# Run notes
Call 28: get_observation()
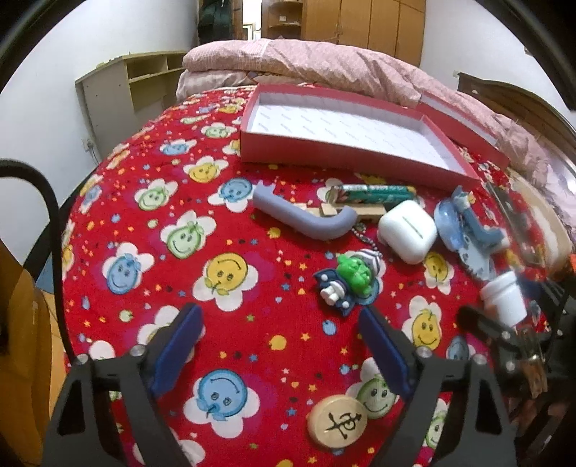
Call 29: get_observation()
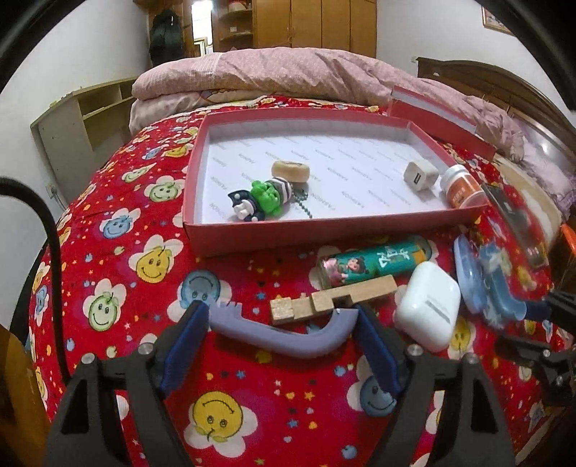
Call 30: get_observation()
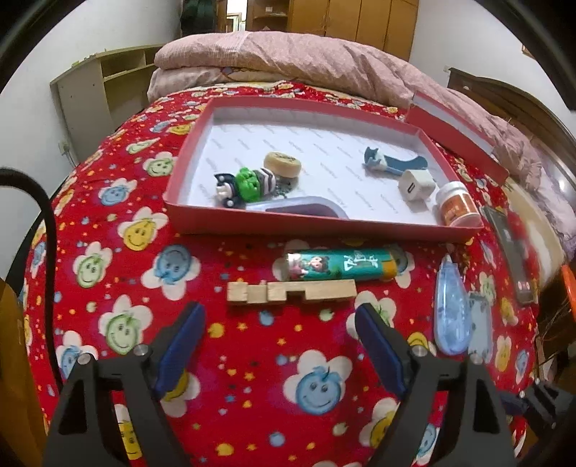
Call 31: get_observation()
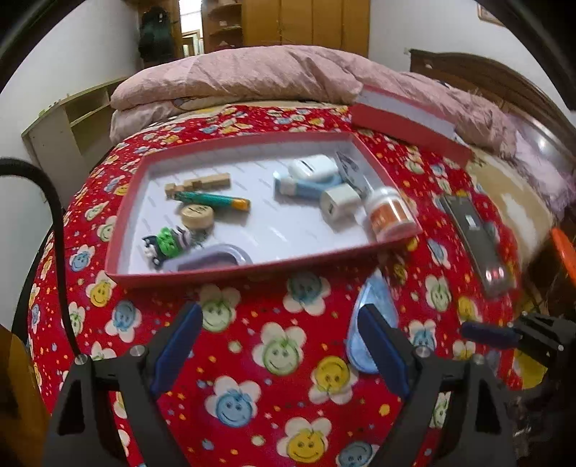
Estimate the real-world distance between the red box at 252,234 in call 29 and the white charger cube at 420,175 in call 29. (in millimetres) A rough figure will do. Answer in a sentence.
The distance is about 175 millimeters.
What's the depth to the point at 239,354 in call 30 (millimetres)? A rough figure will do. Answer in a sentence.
It's 112 millimeters away.
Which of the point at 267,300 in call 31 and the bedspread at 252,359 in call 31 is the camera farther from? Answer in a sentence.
The more distant is the point at 267,300 in call 31.
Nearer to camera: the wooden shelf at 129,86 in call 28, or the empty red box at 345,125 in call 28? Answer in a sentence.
It's the empty red box.
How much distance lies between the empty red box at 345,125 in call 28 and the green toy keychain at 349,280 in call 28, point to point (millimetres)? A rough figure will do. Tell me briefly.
231 millimeters or so.
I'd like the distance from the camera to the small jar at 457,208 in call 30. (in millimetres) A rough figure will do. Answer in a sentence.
It's roughly 155 millimeters from the lens.
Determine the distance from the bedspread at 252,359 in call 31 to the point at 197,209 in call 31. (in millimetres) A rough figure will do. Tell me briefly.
Around 139 millimeters.
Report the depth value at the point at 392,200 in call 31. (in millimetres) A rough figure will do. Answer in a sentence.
I'd estimate 179 millimeters.
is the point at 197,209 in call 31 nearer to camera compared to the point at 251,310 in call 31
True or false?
False
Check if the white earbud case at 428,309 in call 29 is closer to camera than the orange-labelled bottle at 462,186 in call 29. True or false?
True
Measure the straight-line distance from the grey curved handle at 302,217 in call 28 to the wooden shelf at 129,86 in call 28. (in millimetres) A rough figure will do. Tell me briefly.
Approximately 1373 millimeters.
